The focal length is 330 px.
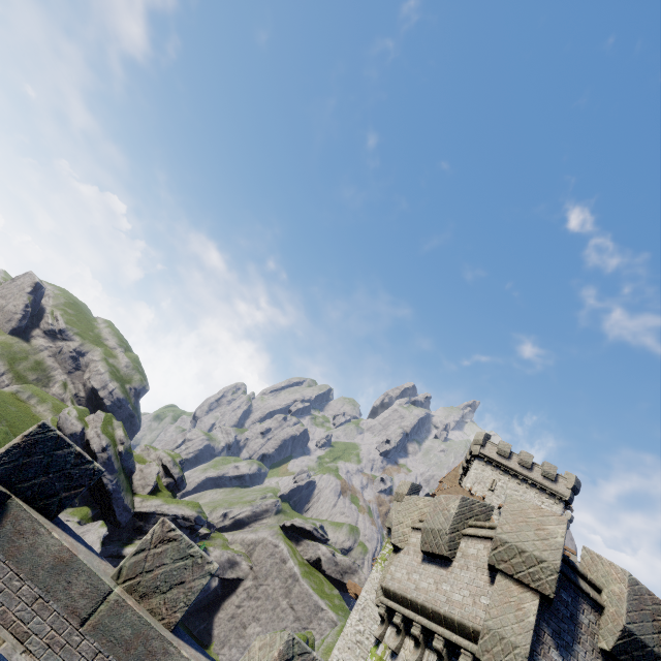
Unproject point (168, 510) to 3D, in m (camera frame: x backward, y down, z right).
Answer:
(-52.03, 28.37, -25.45)

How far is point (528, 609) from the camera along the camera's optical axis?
23.9 feet

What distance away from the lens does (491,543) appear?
8.88m

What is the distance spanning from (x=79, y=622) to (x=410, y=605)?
8689mm

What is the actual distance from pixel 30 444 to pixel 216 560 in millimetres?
66133

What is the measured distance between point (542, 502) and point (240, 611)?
50.8 m

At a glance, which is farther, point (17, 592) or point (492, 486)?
point (492, 486)

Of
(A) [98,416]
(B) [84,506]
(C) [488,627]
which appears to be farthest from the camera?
(A) [98,416]

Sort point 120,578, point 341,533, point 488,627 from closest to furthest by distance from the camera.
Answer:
point 120,578, point 488,627, point 341,533

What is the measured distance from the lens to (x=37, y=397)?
5603 centimetres

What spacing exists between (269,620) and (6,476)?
6366 centimetres

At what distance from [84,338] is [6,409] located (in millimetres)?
27542

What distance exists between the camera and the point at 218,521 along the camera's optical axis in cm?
6912

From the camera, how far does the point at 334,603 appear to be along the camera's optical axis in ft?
180

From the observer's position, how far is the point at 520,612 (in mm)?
7285

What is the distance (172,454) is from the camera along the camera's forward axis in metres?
65.2

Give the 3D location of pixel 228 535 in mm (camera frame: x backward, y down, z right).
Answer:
(-66188, 41057, -20373)

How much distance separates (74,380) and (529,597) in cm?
8451

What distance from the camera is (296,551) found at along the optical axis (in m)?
63.0

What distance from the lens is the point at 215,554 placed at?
57.7 metres

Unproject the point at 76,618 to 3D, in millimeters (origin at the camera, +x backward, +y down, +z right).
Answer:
(-4820, 4195, -3698)

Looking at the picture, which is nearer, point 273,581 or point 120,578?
point 120,578
